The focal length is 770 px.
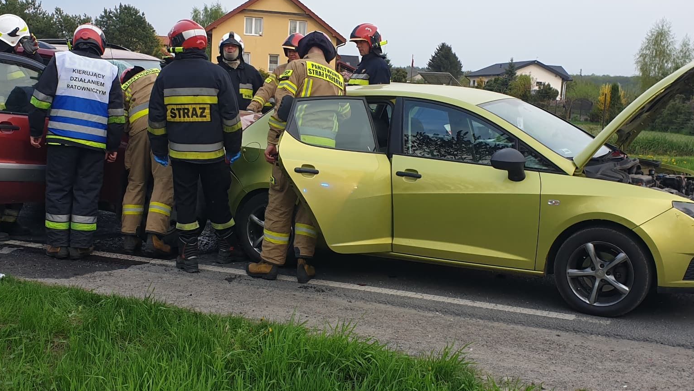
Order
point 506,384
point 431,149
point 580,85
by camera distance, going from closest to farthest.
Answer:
point 506,384, point 431,149, point 580,85

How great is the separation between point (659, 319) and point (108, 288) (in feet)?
13.4

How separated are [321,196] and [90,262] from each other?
2216 mm

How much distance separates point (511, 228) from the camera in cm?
570

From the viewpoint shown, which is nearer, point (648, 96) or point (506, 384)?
point (506, 384)

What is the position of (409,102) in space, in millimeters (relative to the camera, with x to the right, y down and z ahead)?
(502, -738, 6185)

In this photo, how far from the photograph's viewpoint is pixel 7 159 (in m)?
6.80

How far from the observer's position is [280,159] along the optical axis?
20.2 ft

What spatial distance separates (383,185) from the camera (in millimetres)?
6026

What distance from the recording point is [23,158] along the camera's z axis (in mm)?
6873

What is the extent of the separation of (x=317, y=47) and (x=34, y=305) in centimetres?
334

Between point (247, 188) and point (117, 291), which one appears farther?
point (247, 188)

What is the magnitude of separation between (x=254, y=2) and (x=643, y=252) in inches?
2210

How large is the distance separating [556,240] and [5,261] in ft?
14.8

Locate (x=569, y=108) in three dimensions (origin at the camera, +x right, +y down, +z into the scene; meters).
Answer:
(6.75, -2.62, 23.46)

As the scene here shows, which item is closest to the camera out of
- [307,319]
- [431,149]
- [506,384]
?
[506,384]

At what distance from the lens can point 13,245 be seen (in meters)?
7.16

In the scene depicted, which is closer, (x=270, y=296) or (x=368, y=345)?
(x=368, y=345)

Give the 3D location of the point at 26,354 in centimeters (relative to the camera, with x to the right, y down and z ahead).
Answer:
(-176, 87, 423)

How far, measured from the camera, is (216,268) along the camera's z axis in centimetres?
675

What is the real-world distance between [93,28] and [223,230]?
2080mm

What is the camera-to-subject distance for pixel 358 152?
20.4 feet

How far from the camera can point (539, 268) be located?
224 inches
